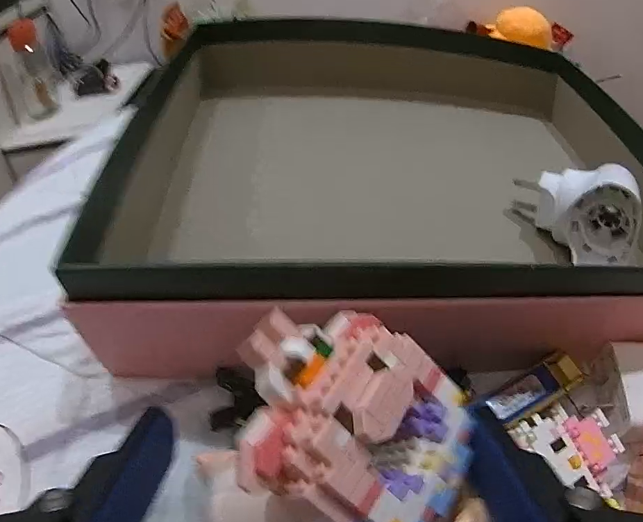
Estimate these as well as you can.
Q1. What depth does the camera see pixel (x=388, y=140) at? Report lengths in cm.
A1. 25.8 cm

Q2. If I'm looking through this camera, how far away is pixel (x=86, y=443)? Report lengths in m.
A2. 0.126 m

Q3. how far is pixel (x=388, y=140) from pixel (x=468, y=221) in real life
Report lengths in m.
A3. 0.080 m

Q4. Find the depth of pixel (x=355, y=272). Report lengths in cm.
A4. 11.3 cm

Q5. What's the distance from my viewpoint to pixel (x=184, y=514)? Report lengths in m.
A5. 0.113 m

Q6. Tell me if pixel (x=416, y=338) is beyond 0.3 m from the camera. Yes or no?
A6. no

